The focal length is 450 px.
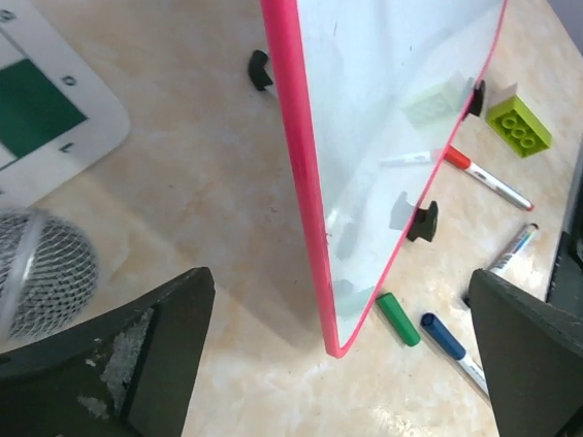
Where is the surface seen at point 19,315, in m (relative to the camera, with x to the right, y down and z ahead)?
(-0.091, 0.033, 0.159)

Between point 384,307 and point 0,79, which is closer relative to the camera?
point 0,79

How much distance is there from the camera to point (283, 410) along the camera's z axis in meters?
0.243

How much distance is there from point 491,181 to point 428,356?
18.0 centimetres

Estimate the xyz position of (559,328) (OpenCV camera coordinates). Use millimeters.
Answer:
(60, 24, 93)

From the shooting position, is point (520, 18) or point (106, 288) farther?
point (520, 18)

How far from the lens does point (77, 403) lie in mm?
76

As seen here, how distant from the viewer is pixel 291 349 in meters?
0.255

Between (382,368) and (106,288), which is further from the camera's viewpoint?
(382,368)

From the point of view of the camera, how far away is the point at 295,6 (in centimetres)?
10.0

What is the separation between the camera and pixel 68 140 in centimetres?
22.2

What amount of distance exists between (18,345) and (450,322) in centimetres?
27.5

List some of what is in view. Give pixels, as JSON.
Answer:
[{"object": "mesh-headed microphone", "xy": [6, 271]}]

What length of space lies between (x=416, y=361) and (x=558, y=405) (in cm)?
23.2

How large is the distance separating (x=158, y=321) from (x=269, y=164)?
18.4cm

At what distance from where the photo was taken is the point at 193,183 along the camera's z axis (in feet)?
0.821

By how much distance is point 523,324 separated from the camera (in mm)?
99

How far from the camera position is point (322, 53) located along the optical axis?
0.116 metres
